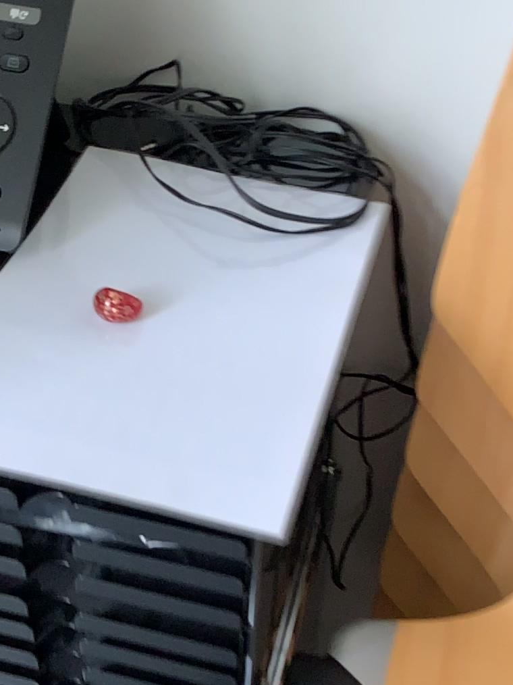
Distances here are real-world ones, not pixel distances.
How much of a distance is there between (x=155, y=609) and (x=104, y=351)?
158mm

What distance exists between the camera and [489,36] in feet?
2.34

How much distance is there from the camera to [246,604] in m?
0.98

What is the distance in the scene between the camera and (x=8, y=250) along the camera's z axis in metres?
0.65

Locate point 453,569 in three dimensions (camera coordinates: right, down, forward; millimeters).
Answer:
(161, 185, 889)

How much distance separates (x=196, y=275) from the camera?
65cm

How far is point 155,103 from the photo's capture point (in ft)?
2.47

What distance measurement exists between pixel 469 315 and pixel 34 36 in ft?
1.06

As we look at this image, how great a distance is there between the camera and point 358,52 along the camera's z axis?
2.47 feet

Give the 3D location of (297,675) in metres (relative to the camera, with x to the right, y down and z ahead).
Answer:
(0.03, 0.22, 0.71)

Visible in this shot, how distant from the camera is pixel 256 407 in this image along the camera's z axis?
56 cm

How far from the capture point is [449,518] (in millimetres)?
845

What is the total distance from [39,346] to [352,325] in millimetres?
330

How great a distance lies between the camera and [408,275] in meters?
0.85

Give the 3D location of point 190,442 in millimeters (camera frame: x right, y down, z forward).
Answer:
(-33, 50, 543)
